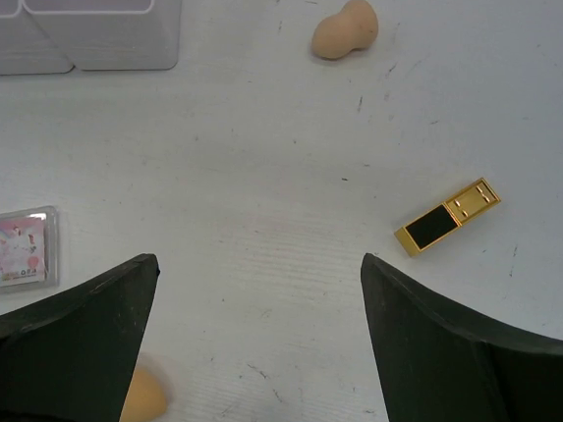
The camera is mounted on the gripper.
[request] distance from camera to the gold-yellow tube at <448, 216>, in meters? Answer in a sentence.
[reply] From where the picture was taken, the gold-yellow tube at <448, 216> is about 0.281 meters away.
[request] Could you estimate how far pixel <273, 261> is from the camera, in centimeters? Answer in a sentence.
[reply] The camera is separated from pixel <273, 261> by 29.7 centimeters.
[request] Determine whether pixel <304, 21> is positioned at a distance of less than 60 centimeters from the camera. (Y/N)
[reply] Y
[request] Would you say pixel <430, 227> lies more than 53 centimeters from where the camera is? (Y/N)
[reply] N
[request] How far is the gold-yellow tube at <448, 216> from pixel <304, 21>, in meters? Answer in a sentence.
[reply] Between the gold-yellow tube at <448, 216> and pixel <304, 21>, the distance is 0.215 meters.
